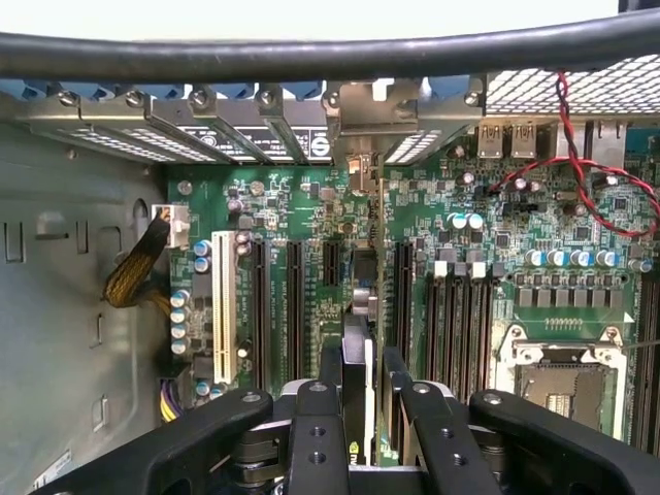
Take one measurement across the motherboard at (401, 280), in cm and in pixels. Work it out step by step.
Real size ≈ 27.9 cm
Edges: (170, 262), (648, 301)
Apparent size = sqrt((648 - 170)^2 + (301 - 262)^2) = 480 px
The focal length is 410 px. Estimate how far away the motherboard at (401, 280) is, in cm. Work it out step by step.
Depth = focal length * real size / apparent size = 410 * 27.9 / 480 = 23.8 cm
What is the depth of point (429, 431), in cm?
8.6
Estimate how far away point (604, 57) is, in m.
0.08
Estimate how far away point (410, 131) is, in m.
0.12
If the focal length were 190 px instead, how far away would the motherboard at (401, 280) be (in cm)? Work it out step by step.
Depth = focal length * real size / apparent size = 190 * 27.9 / 480 = 11.0 cm
